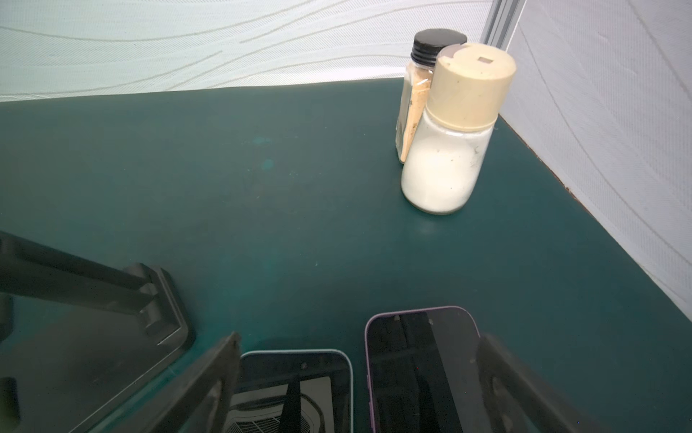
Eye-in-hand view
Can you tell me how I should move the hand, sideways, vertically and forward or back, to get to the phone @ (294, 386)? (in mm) Left: 35 mm, then down: 58 mm, then forward: 19 mm.
